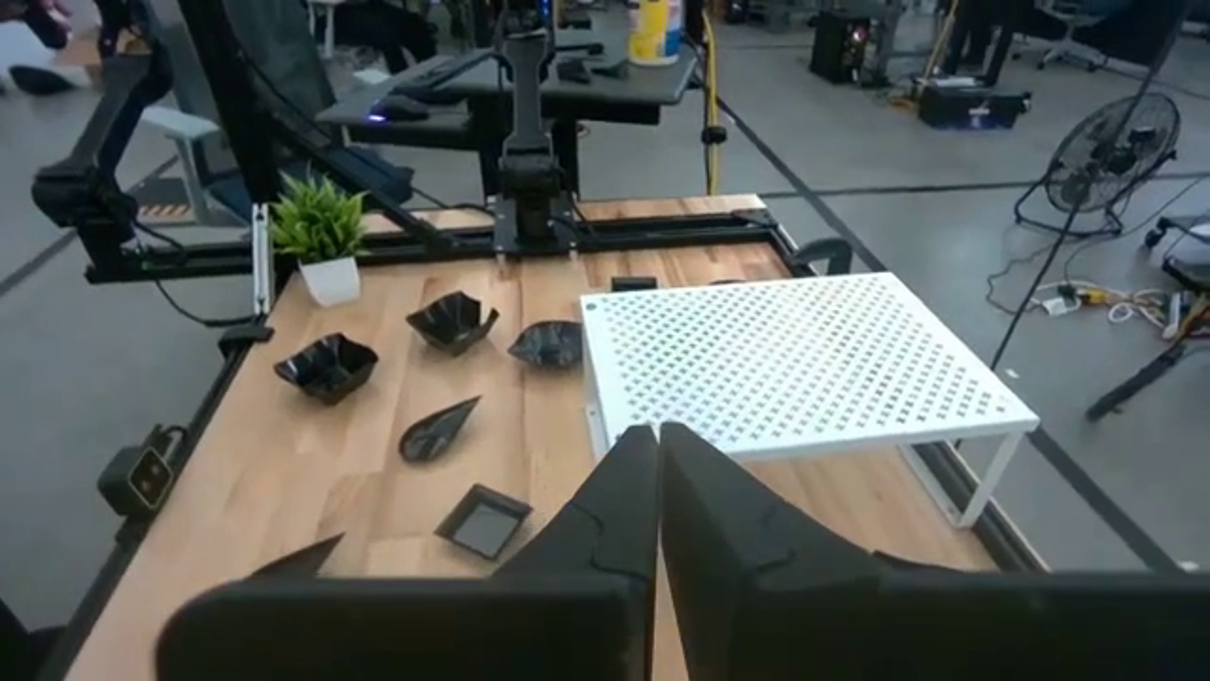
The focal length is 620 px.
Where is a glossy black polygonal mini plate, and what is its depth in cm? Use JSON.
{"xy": [329, 369], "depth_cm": 66.0}
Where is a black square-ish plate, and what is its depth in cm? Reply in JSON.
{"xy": [484, 519], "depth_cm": 52.8}
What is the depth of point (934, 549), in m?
0.513
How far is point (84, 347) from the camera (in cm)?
207.8
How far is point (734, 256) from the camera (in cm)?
91.7
